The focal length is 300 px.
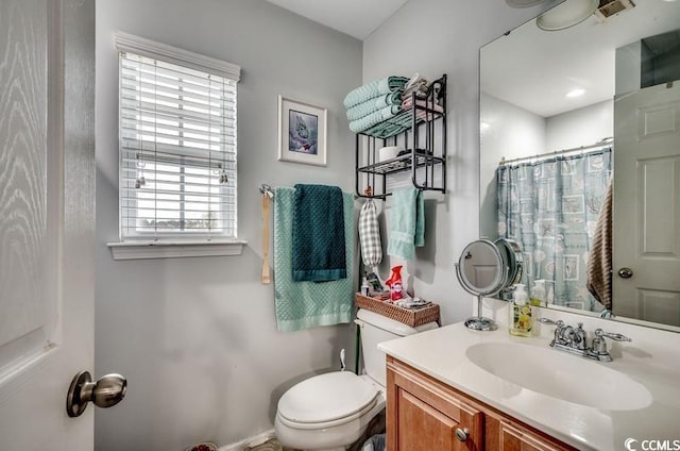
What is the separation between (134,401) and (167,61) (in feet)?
5.09

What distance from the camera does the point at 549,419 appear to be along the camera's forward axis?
635 mm

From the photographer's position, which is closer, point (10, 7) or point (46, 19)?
point (10, 7)

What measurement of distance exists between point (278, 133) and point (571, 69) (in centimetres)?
132

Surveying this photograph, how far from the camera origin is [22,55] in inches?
14.0

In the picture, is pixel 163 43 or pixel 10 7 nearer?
pixel 10 7

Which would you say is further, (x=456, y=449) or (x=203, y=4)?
(x=203, y=4)

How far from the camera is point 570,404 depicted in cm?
68

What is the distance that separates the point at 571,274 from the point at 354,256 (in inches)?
44.9

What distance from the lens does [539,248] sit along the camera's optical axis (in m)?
1.17

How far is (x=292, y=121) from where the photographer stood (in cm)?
176

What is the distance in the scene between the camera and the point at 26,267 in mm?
361

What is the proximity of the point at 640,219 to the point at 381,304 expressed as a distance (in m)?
1.04

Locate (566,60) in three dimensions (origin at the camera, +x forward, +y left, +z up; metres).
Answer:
(1.09, -0.81, 0.59)

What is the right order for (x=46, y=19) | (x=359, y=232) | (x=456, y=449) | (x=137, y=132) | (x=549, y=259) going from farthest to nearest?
1. (x=359, y=232)
2. (x=137, y=132)
3. (x=549, y=259)
4. (x=456, y=449)
5. (x=46, y=19)

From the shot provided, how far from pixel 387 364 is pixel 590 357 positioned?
606mm

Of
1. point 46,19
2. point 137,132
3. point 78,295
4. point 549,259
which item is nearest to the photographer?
point 46,19

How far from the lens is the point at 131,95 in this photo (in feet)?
4.46

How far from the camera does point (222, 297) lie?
1554 millimetres

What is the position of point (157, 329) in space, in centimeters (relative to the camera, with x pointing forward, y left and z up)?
(140, 84, -48)

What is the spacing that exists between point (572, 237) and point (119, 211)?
1.81m

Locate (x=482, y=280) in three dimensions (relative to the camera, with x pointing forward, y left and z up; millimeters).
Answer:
(1273, -598, -229)

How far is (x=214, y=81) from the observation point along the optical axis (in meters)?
1.55
